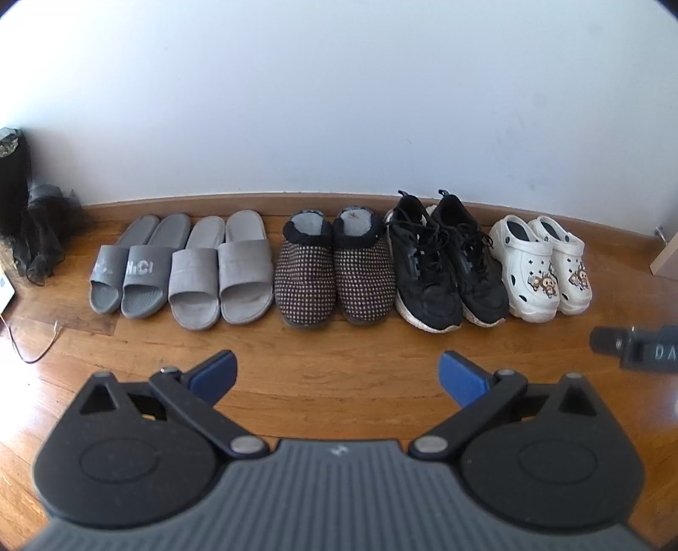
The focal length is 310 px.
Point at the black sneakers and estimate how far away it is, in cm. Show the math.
Pixel: (445, 263)
Edges: (394, 268), (447, 256)
Span in the image = √((447 - 394)² + (268 - 256)²) = 54 px
True span ≈ 9.2 cm
Depth = focal length · true span / span in the image = 310 · 9.2 / 54 = 52.8 cm
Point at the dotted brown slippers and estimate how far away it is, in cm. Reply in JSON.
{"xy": [339, 266], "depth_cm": 47.9}
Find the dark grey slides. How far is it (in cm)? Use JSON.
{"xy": [129, 267], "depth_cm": 45.6}
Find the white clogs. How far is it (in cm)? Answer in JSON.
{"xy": [547, 267], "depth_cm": 46.3}
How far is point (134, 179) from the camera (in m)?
0.564
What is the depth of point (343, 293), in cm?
47.1
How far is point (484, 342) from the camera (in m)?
0.477
